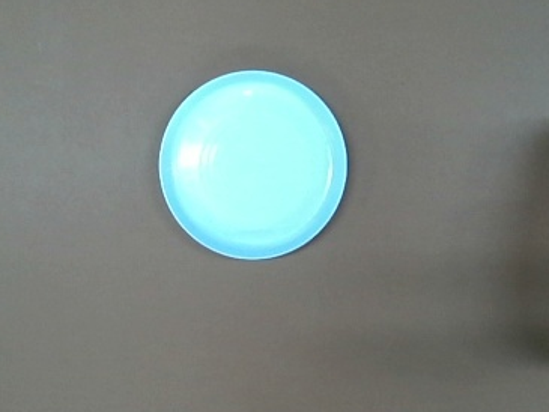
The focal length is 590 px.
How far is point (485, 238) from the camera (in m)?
0.597
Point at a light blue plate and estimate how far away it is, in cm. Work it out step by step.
Position in the image: (253, 163)
Opposite edges: (253, 71), (253, 259)
Size in pixels = 259 − 71 = 188 px
True size ≈ 18.6 cm
Depth = focal length × true size / size in pixels = 590 × 18.6 / 188 = 58.4 cm
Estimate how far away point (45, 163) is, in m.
0.597
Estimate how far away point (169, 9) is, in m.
0.584
